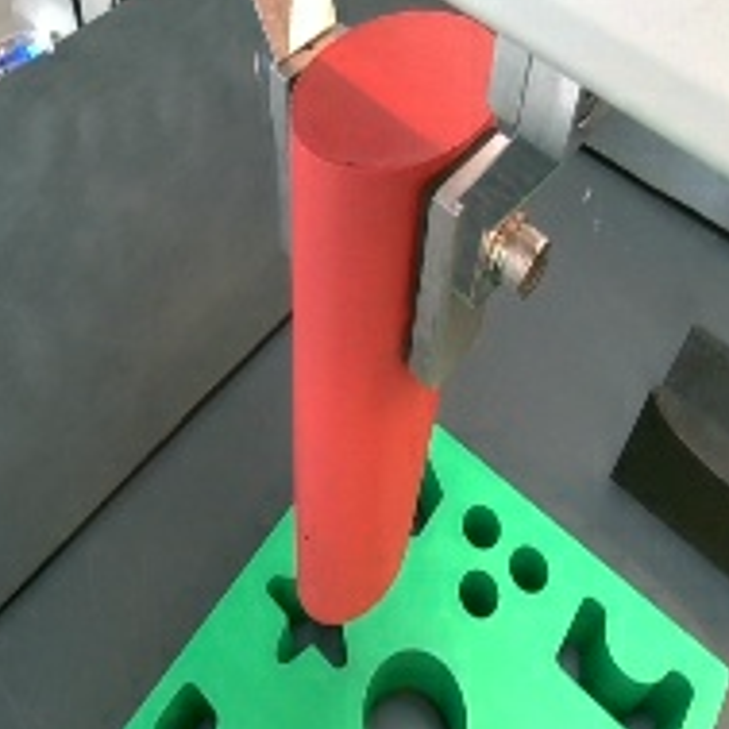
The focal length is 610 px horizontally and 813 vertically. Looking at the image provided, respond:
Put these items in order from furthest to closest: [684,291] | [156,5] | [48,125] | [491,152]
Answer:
[684,291]
[156,5]
[48,125]
[491,152]

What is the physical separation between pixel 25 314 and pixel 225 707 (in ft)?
0.734

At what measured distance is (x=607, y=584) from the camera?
332mm

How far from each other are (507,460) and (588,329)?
12.1 centimetres

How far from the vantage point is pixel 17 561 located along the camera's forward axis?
37.2cm

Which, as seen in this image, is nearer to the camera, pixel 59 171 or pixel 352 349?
pixel 352 349

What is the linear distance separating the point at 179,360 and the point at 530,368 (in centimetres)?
26.5

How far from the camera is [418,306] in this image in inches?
5.39

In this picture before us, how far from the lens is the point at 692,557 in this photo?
395mm

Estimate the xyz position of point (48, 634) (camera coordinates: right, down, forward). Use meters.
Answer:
(-0.200, 0.128, 0.365)

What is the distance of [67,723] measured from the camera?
33.9 cm

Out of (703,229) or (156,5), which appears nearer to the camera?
(156,5)

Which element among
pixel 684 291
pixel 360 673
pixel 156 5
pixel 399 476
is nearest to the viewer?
pixel 399 476

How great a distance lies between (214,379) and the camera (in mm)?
455

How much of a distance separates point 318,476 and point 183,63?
33.6 cm

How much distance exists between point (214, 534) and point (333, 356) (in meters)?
0.284

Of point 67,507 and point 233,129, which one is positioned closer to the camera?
point 67,507

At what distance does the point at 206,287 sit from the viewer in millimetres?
449

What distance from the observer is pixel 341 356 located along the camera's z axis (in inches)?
5.74

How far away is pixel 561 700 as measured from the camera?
302mm

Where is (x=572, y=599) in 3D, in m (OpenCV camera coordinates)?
(0.113, 0.096, 0.328)

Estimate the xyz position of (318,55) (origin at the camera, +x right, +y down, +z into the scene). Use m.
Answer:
(-0.010, -0.051, 0.137)

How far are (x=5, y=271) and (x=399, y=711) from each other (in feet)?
1.021
